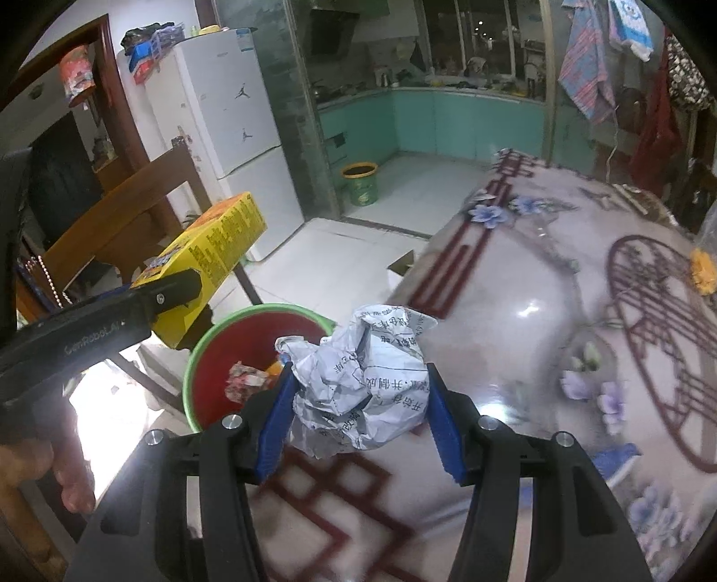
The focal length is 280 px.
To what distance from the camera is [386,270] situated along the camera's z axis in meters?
1.413

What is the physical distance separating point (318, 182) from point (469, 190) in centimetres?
114.0

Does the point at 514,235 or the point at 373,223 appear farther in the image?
the point at 373,223

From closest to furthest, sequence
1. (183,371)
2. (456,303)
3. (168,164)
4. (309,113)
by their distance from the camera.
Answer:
(456,303)
(168,164)
(183,371)
(309,113)

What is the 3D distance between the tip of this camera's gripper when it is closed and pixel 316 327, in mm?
261

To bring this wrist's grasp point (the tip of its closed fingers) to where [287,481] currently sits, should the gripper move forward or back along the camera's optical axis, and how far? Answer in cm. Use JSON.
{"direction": "forward", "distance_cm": 4.1}

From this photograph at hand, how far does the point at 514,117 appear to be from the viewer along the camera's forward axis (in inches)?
65.77

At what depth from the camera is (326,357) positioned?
10.6 centimetres

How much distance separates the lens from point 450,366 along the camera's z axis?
0.220m

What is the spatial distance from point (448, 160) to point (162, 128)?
8.050 ft

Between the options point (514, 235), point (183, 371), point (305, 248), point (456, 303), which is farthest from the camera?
point (305, 248)

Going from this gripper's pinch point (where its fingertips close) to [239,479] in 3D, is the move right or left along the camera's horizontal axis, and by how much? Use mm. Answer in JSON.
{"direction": "left", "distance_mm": 31}

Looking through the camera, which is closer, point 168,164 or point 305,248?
point 168,164

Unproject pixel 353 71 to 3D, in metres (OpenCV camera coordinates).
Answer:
(-0.062, -2.476, 2.193)

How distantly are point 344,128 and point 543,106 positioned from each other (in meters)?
1.694

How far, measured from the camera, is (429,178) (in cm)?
210.6

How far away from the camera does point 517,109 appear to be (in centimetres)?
159.8

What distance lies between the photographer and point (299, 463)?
180mm

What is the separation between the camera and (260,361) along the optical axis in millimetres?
465

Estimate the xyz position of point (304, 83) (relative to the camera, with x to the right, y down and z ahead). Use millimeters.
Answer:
(-302, -1215, 1148)

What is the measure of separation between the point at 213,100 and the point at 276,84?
17.57 inches

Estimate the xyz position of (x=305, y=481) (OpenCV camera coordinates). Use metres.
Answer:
(-0.040, 0.133, 0.170)

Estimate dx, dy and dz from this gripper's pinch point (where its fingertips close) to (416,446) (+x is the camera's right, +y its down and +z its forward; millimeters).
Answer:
(41, 70, 52)

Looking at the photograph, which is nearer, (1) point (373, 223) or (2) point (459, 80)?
(1) point (373, 223)

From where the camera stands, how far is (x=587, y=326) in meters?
0.213

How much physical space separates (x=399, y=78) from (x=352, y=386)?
3190mm

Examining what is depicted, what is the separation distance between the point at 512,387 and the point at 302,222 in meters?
1.846
